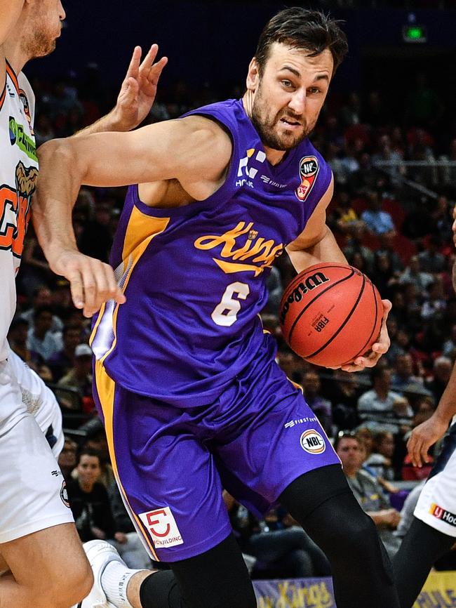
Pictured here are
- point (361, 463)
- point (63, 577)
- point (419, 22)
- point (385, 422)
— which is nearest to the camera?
point (63, 577)

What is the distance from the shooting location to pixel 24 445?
296 cm

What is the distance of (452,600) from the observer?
6.03 meters

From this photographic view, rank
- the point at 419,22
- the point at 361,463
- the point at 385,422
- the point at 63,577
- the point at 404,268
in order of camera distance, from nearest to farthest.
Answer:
the point at 63,577 < the point at 361,463 < the point at 385,422 < the point at 404,268 < the point at 419,22

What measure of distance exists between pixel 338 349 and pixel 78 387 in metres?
4.72

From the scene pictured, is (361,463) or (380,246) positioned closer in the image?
(361,463)

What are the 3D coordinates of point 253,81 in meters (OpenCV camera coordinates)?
(0.10, -0.89, 3.58)

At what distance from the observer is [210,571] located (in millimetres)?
3260

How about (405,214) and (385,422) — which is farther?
(405,214)

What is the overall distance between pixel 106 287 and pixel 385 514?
4.90 meters

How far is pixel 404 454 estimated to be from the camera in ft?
28.2

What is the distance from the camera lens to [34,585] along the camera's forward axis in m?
2.86

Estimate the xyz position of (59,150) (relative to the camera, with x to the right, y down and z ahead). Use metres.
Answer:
(-0.55, -0.50, 2.95)

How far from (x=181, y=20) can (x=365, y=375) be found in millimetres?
8630

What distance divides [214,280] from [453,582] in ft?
12.0

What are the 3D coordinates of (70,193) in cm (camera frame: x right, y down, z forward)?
(-50, -35, 288)

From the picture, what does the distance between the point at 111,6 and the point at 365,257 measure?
6.93m

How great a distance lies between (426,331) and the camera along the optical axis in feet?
38.3

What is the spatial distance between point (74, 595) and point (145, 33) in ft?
46.4

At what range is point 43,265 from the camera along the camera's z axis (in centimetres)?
966

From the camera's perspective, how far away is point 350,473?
22.7 ft

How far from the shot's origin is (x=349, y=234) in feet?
42.6

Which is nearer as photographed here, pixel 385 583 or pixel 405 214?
pixel 385 583
